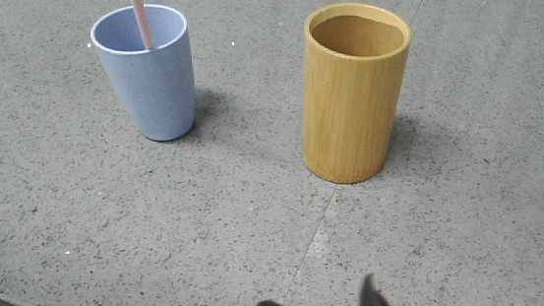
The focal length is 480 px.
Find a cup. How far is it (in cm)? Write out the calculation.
Location: (149, 72)
Opposite edges: (114, 88), (190, 53)
Size in the image = √((190 − 114)² + (88 − 53)²) = 84 px
Real size ≈ 7.2 cm
Distance from the camera = focal length × real size ÷ size in the image = 480 × 7.2 ÷ 84 = 41.1 cm
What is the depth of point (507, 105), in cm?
52.3
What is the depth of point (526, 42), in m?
0.61
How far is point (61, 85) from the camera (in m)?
0.53
